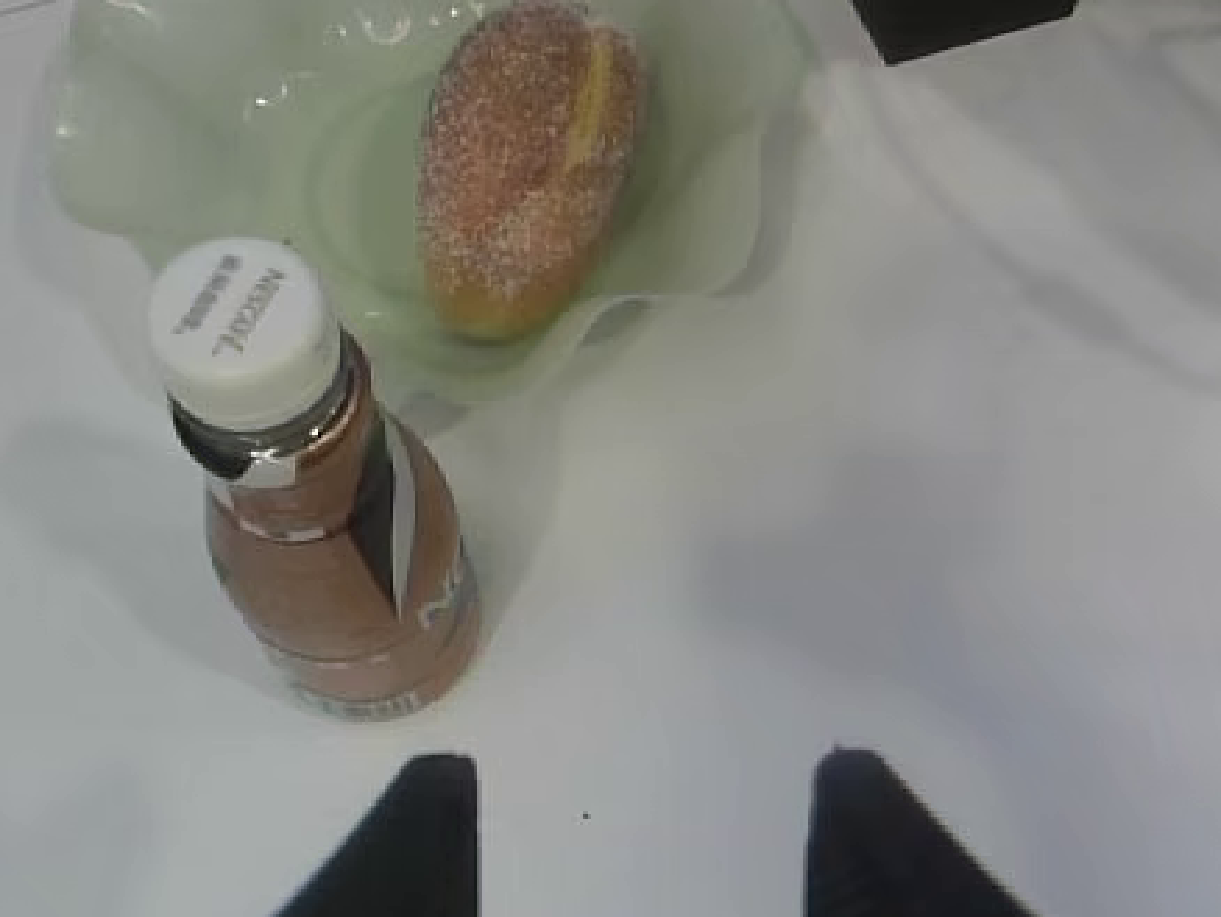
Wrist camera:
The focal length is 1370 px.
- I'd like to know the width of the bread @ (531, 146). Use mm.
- I'd put it at 58 millimetres.
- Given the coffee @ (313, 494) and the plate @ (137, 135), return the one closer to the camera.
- The coffee sits closer.
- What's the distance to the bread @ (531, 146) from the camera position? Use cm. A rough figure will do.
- The camera is 38 centimetres from the bread @ (531, 146).
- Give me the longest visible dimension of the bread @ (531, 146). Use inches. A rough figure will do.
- Around 4 inches, longest side.
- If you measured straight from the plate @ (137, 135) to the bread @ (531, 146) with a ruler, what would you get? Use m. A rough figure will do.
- Approximately 0.12 metres.
